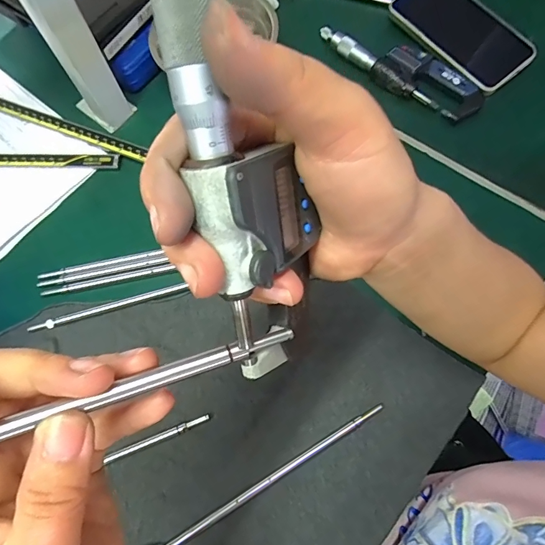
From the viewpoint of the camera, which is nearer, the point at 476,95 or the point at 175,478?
the point at 175,478

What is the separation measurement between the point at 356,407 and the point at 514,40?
41.5 cm

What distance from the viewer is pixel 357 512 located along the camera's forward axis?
1.009 feet

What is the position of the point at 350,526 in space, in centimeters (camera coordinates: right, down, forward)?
(6.0, 19.6, 30.5)

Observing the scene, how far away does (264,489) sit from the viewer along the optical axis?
0.314 m

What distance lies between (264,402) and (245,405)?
0.017m

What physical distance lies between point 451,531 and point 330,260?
7.09 inches

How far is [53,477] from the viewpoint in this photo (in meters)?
0.128

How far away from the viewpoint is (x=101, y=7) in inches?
15.64

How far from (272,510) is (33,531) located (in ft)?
0.758

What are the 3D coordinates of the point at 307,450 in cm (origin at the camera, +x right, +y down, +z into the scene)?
(2.9, 14.6, 32.6)

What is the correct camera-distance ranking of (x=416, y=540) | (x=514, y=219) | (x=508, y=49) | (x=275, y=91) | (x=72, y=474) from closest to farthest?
(x=275, y=91)
(x=72, y=474)
(x=416, y=540)
(x=514, y=219)
(x=508, y=49)

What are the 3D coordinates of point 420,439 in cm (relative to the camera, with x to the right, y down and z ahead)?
(12.0, 13.5, 32.3)

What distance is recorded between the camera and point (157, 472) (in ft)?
1.087

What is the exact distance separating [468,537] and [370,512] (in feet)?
0.336

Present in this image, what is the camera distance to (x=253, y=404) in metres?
0.339

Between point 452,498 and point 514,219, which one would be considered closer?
point 452,498

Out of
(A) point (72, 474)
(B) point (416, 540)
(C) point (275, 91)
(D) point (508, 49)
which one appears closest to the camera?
(C) point (275, 91)

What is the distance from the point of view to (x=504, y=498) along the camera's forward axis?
0.219 m

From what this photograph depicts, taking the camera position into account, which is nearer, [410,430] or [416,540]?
[416,540]

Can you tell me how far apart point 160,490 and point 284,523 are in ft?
0.343

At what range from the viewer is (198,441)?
0.331m

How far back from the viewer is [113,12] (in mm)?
401
